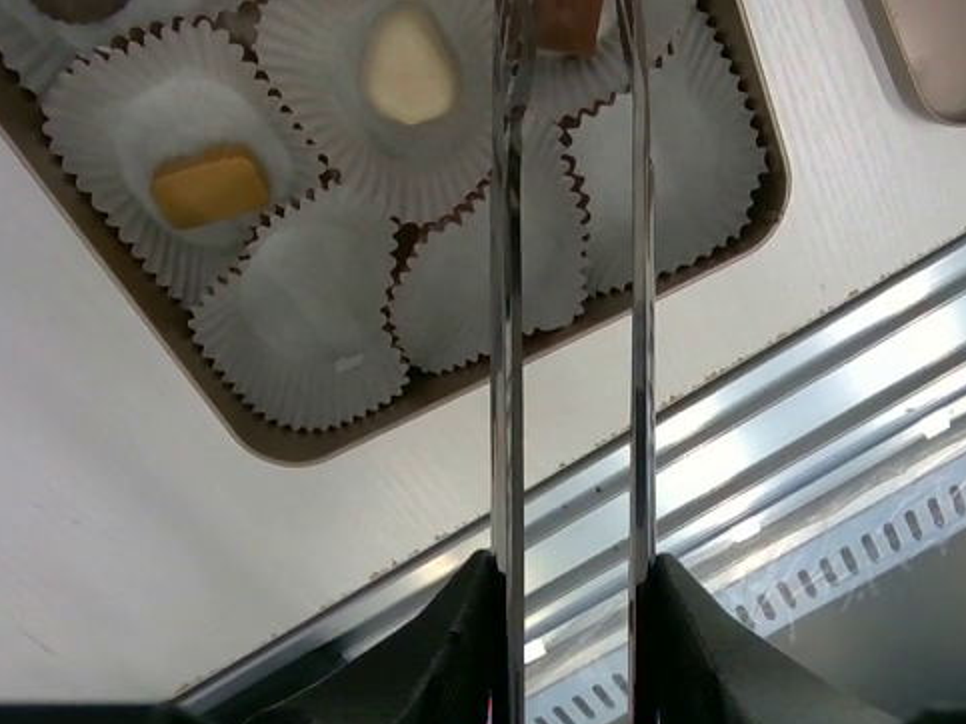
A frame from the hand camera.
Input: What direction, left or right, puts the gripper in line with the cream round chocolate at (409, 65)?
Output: To bring the tool in line with the cream round chocolate at (409, 65), nudge it left.
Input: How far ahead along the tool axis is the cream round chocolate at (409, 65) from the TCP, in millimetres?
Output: Moving straight along its axis, the tool tip reaches the level of the cream round chocolate at (409, 65) after 164 millimetres.
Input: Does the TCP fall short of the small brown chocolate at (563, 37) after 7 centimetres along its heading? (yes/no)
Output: yes
